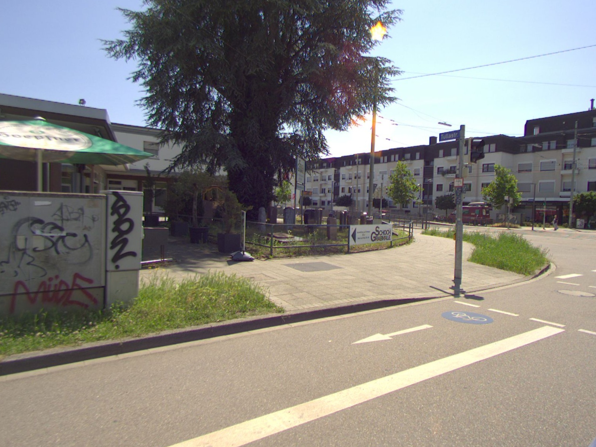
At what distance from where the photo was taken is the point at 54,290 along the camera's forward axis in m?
4.80

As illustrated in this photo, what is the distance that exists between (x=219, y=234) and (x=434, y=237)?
1442cm

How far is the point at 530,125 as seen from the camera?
190 feet

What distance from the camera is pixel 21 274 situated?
4617mm

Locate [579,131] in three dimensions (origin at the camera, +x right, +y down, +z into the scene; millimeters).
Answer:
(32802, -10283, 44192)

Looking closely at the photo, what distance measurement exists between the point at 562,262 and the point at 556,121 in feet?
172

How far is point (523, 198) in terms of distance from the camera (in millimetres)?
54293

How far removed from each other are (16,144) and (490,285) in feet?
32.5

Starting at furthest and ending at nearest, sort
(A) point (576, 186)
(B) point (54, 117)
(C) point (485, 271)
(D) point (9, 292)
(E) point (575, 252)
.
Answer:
(A) point (576, 186), (E) point (575, 252), (B) point (54, 117), (C) point (485, 271), (D) point (9, 292)

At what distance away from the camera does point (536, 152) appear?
179 feet

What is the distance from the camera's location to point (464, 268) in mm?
10262

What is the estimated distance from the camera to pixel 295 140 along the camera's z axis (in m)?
21.2

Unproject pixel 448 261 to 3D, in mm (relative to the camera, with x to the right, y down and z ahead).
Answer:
(4333, 1064, 11131)

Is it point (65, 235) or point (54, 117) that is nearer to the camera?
point (65, 235)

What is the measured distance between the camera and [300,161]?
2027 cm

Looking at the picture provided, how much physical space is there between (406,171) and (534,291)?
53.3 m

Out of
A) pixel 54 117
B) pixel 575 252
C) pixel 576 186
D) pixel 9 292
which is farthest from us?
pixel 576 186

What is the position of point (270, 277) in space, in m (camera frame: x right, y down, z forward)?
(-0.53, 1.01, 7.69)

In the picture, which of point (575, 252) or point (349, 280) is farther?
point (575, 252)

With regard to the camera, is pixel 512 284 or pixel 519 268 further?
pixel 519 268

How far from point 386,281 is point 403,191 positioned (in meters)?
55.4

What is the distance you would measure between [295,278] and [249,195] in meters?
13.0

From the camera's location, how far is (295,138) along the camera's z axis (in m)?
20.8
